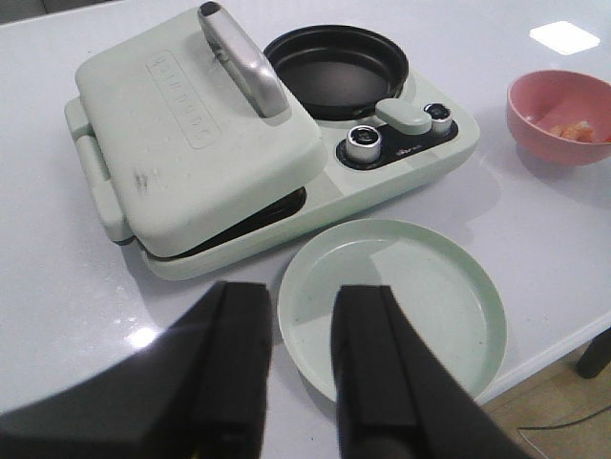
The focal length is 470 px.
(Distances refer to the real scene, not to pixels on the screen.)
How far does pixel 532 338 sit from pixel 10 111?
63.4cm

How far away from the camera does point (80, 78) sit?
0.46 m

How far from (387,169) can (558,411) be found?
101.7cm

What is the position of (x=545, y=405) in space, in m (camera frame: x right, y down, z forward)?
(0.577, 0.476, 1.139)

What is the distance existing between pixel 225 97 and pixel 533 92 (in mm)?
369

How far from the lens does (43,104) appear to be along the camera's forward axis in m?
0.60

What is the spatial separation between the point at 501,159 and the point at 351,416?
51.3cm

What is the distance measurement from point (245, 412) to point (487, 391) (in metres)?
0.32

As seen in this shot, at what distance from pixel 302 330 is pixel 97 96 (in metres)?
0.28

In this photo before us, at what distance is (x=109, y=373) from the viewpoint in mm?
73

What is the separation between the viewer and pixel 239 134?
37.4 cm

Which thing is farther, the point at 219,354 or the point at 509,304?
the point at 509,304

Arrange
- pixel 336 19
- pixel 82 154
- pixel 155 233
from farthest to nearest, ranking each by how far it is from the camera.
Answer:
1. pixel 336 19
2. pixel 82 154
3. pixel 155 233

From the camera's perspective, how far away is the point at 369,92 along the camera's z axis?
52.1cm

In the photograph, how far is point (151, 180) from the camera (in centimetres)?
36.5

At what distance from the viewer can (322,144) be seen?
0.37m

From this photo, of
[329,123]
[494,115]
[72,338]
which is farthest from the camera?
[494,115]

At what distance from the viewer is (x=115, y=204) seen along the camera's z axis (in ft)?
1.22

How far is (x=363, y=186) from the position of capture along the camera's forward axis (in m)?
0.42

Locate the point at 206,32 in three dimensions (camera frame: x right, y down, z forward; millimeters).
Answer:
(-91, -160, 428)

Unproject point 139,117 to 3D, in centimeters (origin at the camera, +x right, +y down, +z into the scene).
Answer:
(-14.4, -7.9, 40.8)

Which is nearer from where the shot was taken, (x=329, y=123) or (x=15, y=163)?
(x=329, y=123)

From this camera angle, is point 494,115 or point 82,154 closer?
point 82,154
